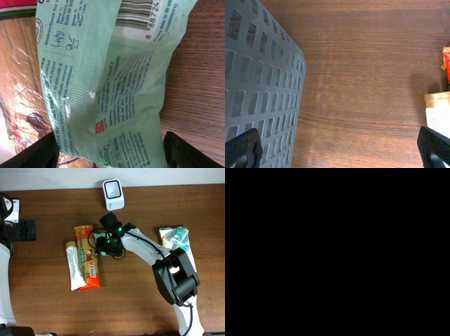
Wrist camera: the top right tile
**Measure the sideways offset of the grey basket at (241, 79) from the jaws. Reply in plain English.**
Laterally, the grey basket at (241, 79) lies away from the gripper tips by 10.1 cm left.

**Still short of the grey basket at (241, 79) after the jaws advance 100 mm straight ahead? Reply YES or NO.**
NO

